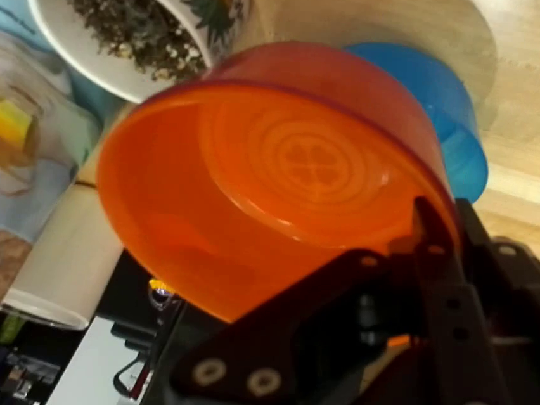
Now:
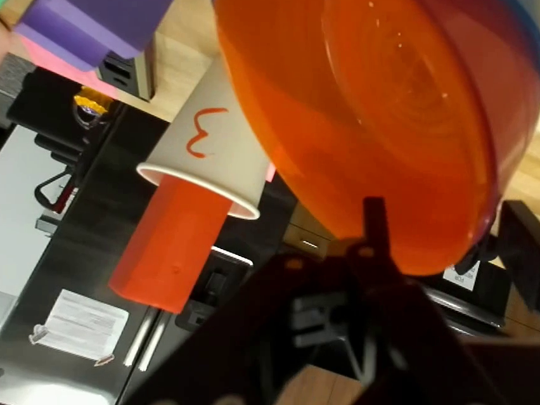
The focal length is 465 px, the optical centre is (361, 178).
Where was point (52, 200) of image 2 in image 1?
[129, 387]
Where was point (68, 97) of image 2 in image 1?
[145, 283]
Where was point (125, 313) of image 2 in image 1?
out of view
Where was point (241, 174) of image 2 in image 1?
hidden
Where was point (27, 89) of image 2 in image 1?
[108, 282]
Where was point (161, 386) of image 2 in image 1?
on the gripper
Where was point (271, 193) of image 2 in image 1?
hidden
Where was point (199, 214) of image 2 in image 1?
hidden
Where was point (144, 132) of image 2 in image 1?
hidden
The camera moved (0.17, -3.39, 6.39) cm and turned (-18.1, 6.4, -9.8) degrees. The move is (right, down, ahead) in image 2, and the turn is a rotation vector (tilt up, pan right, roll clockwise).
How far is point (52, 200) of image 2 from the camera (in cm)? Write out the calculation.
In image 1: (129, 387)
Lens distortion: small
Without the rotation = (129, 387) rotated by (18.1, -6.4, 9.8) degrees = (60, 191)
Disparity in y = 191 - 200 = -9 px, too small to triangulate
Depth ~ 223.6 cm
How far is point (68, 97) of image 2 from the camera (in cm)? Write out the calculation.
In image 1: (145, 283)
Lens distortion: small
Without the rotation = (145, 283) rotated by (18.1, -6.4, 9.8) degrees = (77, 92)
Disparity in x = 77 - 68 = 9 px, too small to triangulate
Depth ~ 249.4 cm
